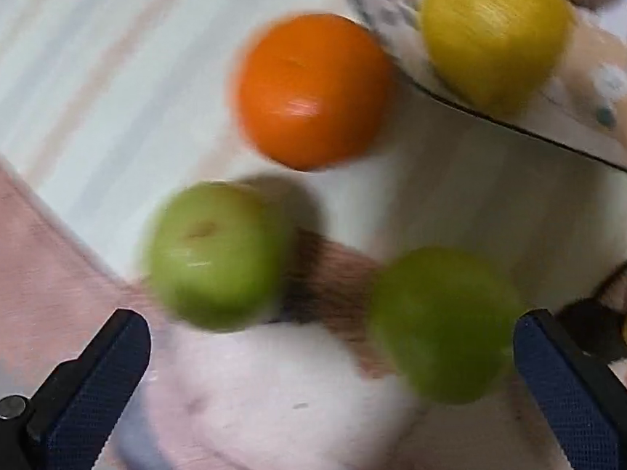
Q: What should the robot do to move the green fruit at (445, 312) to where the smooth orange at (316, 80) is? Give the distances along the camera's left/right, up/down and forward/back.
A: 42 mm to the left / 77 mm up / 15 mm forward
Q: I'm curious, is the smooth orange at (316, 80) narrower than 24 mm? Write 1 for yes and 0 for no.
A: 0
